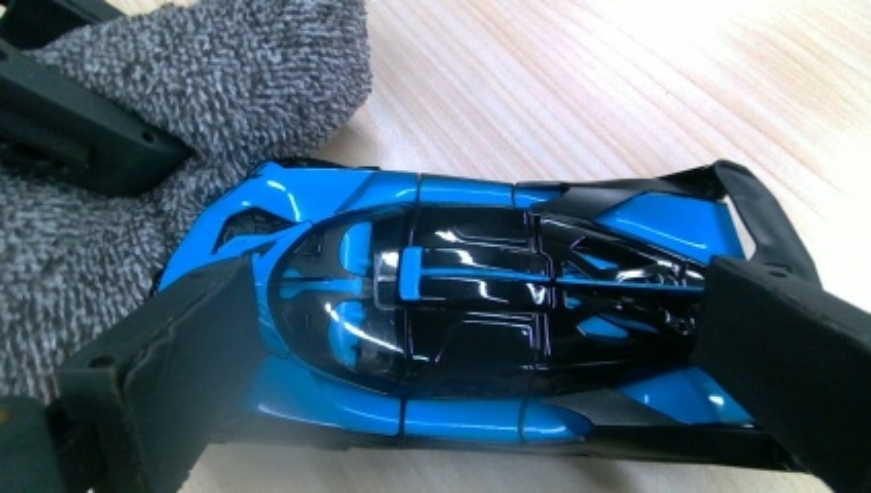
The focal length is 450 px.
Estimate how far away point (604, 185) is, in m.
0.110
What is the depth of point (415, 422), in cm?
8.7
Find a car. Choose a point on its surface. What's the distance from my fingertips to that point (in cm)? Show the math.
Where the fingertips would meet: pixel (469, 280), depth ≈ 11.2 cm
Car: pixel (479, 305), depth ≈ 8.9 cm
Forward = object depth - fingertip depth = 8.9 - 11.2 = -2.3 cm
Right of the fingertips ≈ 0.0 cm
Down from the fingertips ≈ 0.3 cm
Straight-line distance = √(forward² + right² + down²) = √((-2.3)² + 0.0² + 0.3²) = 2.3 cm
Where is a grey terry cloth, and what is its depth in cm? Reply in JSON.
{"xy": [241, 72], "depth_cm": 10.2}
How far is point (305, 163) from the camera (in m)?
0.113
